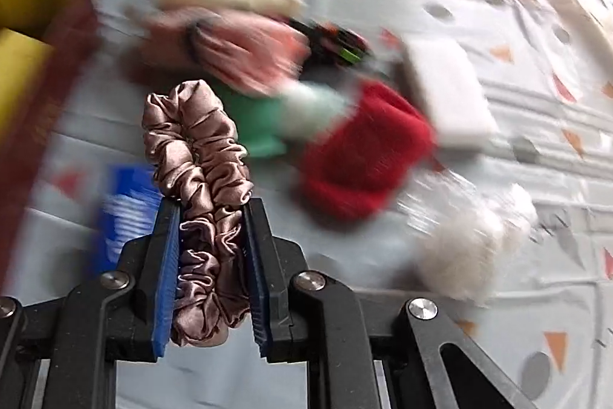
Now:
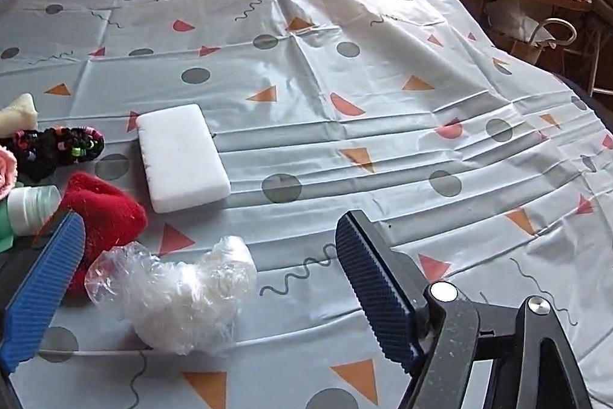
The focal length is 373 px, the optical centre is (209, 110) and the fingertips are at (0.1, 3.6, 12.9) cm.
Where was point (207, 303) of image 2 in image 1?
[501, 249]
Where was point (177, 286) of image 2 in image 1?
[488, 226]
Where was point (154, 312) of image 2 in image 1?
[462, 251]
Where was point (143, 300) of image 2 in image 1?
[463, 236]
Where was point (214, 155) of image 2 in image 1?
[481, 99]
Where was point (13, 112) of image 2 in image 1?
out of view
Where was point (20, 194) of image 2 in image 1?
[298, 89]
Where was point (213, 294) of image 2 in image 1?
[507, 243]
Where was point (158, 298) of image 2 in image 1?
[473, 236]
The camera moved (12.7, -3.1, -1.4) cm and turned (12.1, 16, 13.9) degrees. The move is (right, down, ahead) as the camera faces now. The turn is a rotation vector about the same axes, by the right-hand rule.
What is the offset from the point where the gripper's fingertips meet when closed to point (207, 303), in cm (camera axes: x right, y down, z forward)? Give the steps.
Match in image 1: (501, 249)
Lens distortion: too large to triangulate
Depth ≈ 17.5 cm
Right of the camera ≈ -0.1 cm
Down from the camera ≈ 10.0 cm
Offset = (right, down, depth) − fingertips = (-0.1, 10.0, 17.5) − (0.1, 3.6, 12.9) = (-0.2, 6.4, 4.6) cm
Between the fingers? no
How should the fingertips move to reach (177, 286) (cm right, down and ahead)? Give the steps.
Match in image 1: (488, 226)
Lens distortion: too large to triangulate
Depth ≈ 17.5 cm
Right of the camera ≈ -1.6 cm
Down from the camera ≈ 9.0 cm
Offset = (right, down, depth) − fingertips = (-1.6, 9.0, 17.5) − (0.1, 3.6, 12.9) = (-1.7, 5.4, 4.6) cm
Between the fingers? no
